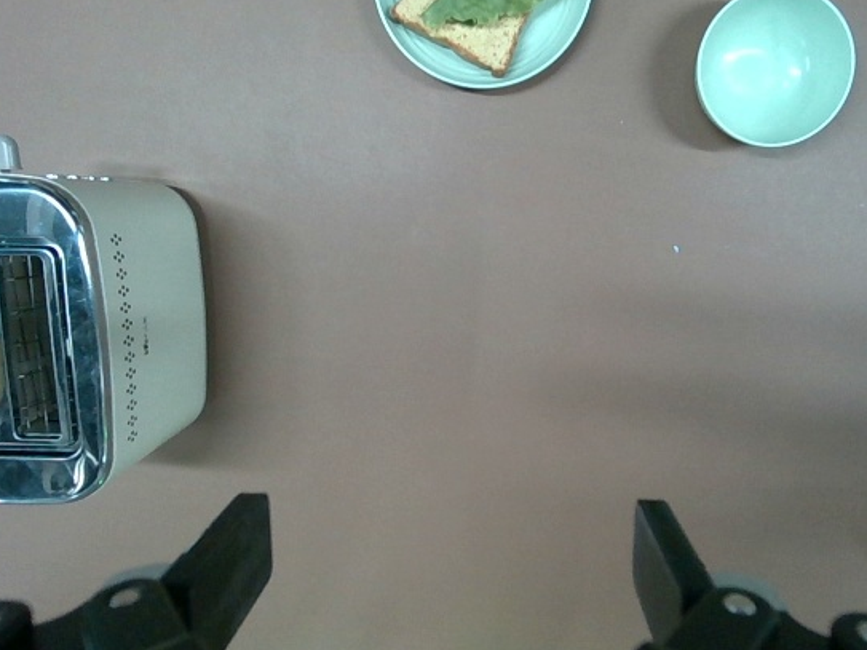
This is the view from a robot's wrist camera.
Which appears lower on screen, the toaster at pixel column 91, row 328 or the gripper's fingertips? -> the gripper's fingertips
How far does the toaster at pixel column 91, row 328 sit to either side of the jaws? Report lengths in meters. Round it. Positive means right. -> -0.28
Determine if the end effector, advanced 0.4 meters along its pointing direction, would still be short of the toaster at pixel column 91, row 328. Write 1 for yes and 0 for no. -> 0
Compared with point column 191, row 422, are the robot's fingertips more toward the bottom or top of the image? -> bottom
